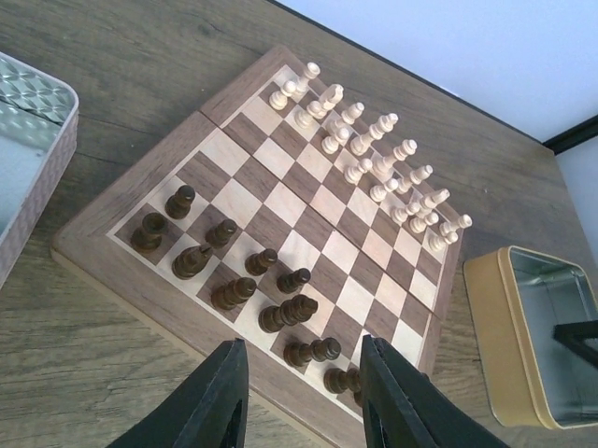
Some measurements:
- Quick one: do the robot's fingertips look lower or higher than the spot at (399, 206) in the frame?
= lower
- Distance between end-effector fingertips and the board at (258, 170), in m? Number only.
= 0.216
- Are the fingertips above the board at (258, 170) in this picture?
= no
